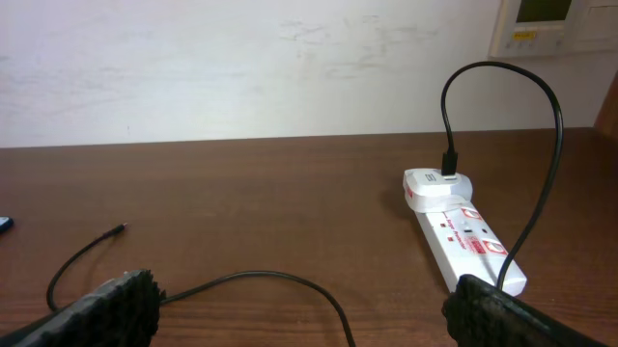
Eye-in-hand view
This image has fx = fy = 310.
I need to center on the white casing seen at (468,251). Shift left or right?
right
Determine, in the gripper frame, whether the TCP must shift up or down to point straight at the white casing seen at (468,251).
down
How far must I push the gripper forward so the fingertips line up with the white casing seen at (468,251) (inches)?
roughly 6.9 in
